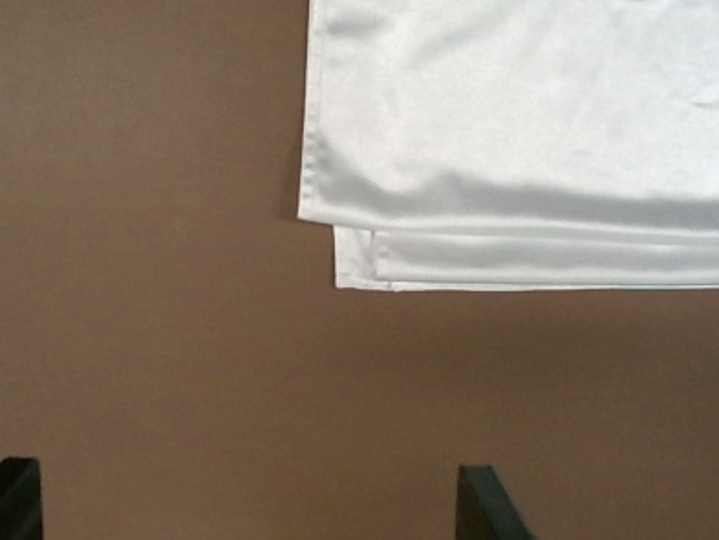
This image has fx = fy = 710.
> Depth estimate for the point at 381,288, please. Use cm. Number only.
58.0
> is the camera less than 95 centimeters away from the point at 189,330
True or false?
True.
> Looking at this photo, what's the depth of the point at 203,231 in cm? Number only.
56.3
